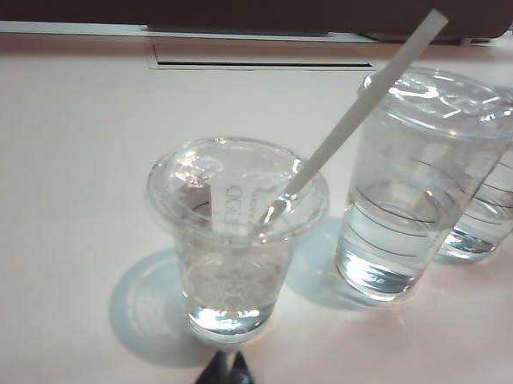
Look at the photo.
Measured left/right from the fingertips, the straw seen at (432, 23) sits 2.9 in right.
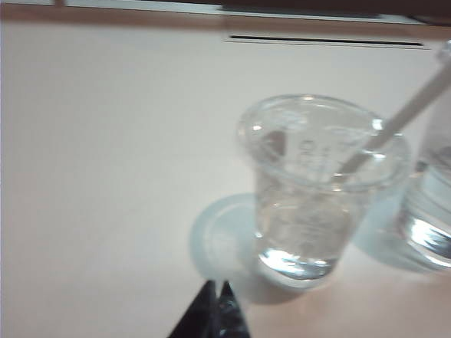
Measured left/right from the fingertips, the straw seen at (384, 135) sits 3.1 in right.
